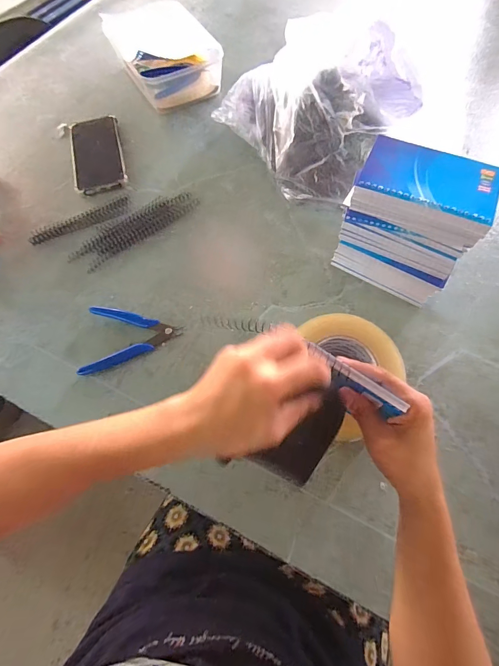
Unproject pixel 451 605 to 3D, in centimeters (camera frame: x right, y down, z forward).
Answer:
(15.9, 21.1, 29.1)

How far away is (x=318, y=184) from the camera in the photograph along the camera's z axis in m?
0.498

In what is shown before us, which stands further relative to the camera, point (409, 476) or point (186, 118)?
point (186, 118)

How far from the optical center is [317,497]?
38.4cm

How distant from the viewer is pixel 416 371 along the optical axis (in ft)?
1.393

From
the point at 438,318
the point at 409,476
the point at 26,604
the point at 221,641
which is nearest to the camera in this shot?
the point at 409,476

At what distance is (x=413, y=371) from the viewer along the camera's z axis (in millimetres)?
425

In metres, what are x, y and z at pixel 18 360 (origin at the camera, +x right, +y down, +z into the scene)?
(-0.295, 0.033, 0.477)

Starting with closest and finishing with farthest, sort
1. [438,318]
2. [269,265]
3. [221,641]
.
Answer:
1. [221,641]
2. [438,318]
3. [269,265]

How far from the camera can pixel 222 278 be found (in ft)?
1.615

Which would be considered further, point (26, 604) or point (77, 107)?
point (26, 604)

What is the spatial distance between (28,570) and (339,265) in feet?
4.287

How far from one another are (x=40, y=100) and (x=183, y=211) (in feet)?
1.425

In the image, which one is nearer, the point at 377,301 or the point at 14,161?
the point at 377,301

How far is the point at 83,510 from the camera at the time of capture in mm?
1251

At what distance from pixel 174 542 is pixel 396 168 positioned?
1.752 feet

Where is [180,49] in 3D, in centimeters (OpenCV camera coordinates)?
(-13.0, -53.7, 63.8)

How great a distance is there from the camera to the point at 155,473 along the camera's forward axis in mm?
403

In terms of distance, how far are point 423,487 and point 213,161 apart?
1.798ft

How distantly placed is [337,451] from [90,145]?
620mm

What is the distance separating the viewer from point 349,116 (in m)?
0.495

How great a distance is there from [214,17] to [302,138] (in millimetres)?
578

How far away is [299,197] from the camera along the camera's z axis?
1.703ft
